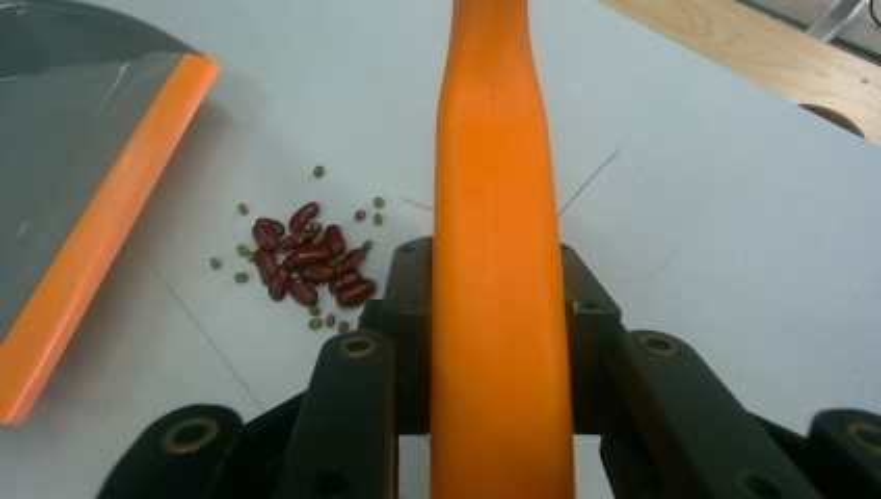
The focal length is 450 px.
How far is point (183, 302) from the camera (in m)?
0.190
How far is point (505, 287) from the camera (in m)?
0.078
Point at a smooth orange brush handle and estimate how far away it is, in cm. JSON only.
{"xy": [499, 354], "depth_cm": 7.4}
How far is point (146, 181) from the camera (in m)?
0.188
